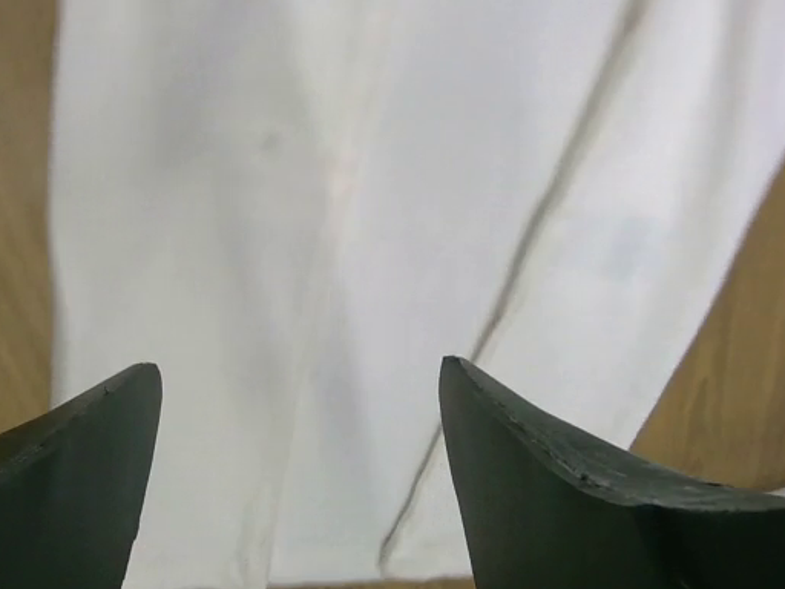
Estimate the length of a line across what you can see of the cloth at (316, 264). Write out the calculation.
Physical size ≈ 28.4 cm
Opposite edges: (54, 264), (727, 264)
Size in pixels = 727 − 54 = 673 px
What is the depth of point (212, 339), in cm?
24.6
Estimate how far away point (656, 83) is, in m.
0.229
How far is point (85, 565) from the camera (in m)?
0.101
